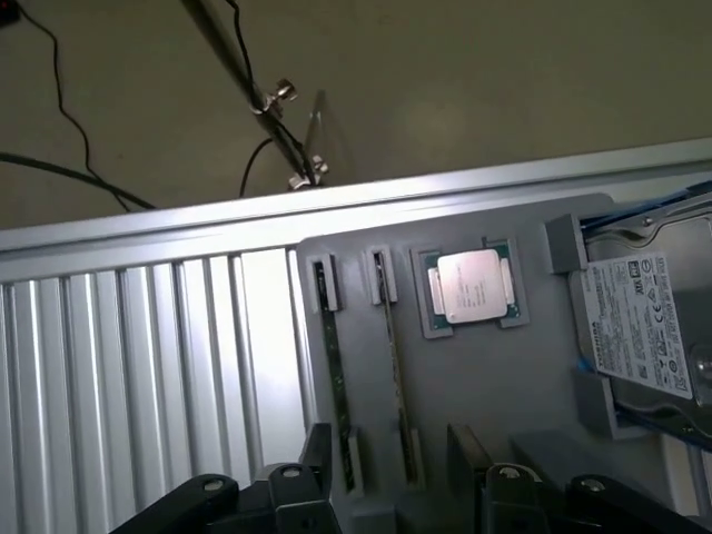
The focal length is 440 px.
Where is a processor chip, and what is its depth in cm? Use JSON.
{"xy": [473, 289], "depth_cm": 26.5}
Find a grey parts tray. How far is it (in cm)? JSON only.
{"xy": [495, 377], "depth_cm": 27.4}
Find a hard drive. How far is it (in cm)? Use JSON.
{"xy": [641, 297], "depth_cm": 19.8}
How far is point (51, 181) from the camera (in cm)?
120.5
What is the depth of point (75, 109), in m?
1.212
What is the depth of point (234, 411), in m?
0.292
